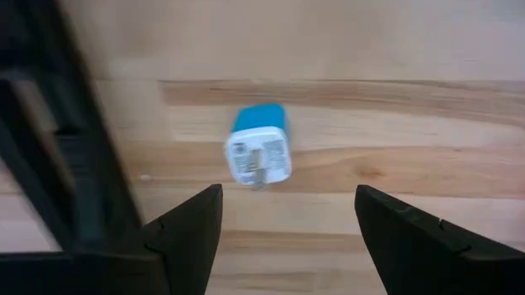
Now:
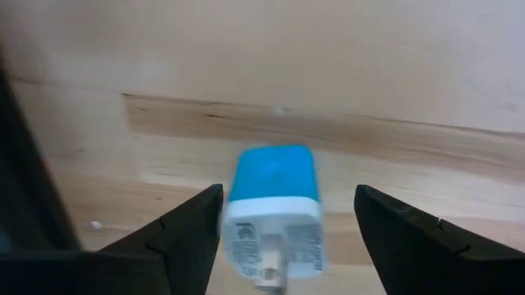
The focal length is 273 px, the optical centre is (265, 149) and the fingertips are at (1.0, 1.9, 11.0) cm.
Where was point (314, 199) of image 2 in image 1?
[280, 128]
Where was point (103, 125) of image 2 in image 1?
[147, 103]
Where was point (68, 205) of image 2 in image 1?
[125, 165]
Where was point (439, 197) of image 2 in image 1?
[371, 131]
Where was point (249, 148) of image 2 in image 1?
[242, 108]
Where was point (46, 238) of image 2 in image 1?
[120, 191]
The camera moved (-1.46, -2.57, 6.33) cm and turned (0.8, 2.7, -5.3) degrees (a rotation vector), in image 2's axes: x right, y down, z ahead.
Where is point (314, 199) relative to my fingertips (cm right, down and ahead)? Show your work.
Same point in image 1: (280, 128)
Lens distortion: small
Corrected for the turn = (280, 128) rotated by (-0.8, -2.7, 5.3) degrees = (269, 133)
Parallax in y = 133 − 199 = -66 px
Pixels from centre = 133 − 149 = -16 px
Depth = (focal length × move down − pixels from centre × move ahead) ÷ parallax = (273 × (-2.57) − (-16) × 6.33) ÷ (-66) = (-701.61 − (-101.28)) ÷ (-66) = -600.33 ÷ (-66) = 9.1 cm
Right of the camera = (x − centre x) × depth ÷ focal length = (314 − 265) × 9.1 ÷ 273 = 1.6 cm
Down from the camera = (y − centre y) × depth ÷ focal length = (199 − 149) × 9.1 ÷ 273 = 1.7 cm
Offset = (right, down, depth) − fingertips = (1.6, 1.7, 9.1) − (1.0, 1.9, 11.0) = (0.6, -0.2, -1.9) cm
Would the fingertips close on that exact spot? yes
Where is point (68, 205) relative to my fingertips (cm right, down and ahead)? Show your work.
Same point in image 1: (125, 165)
Lens distortion: small
Corrected for the turn = (125, 165) rotated by (-0.8, -2.7, 5.3) degrees = (107, 155)
Parallax in y = 155 − 205 = -50 px
Pixels from centre = 155 − 149 = 6 px
Depth = (focal length × move down − pixels from centre × move ahead) ÷ parallax = (273 × (-2.57) − 6 × 6.33) ÷ (-50) = (-701.61 − 37.98) ÷ (-50) = -739.59 ÷ (-50) = 14.8 cm
Right of the camera ≈ -10.9 cm
Down from the camera ≈ 3.1 cm
Offset = (right, down, depth) − fingertips = (-10.9, 3.1, 14.8) − (1.0, 1.9, 11.0) = (-11.9, 1.2, 3.8) cm
Would the fingertips close on that exact spot? no
